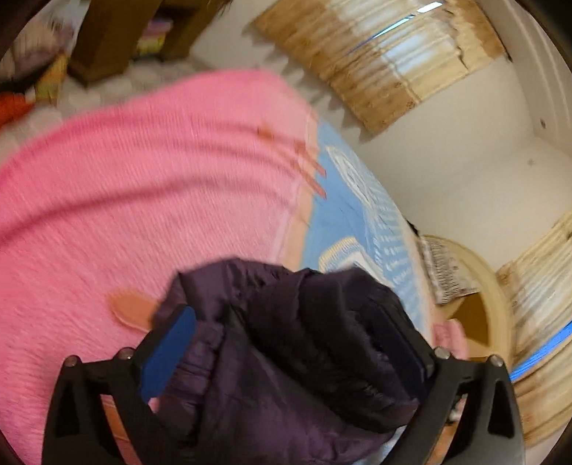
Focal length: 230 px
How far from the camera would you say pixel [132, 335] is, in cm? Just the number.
14.3

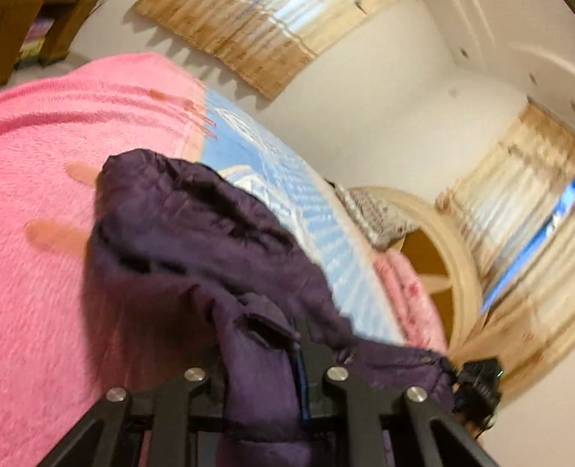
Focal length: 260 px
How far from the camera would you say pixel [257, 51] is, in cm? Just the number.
161.0

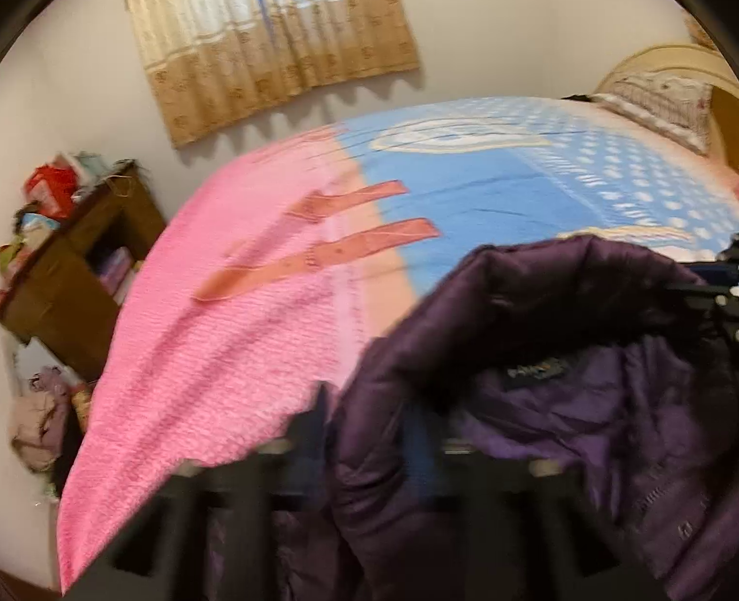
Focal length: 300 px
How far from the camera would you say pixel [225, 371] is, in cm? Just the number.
19.6

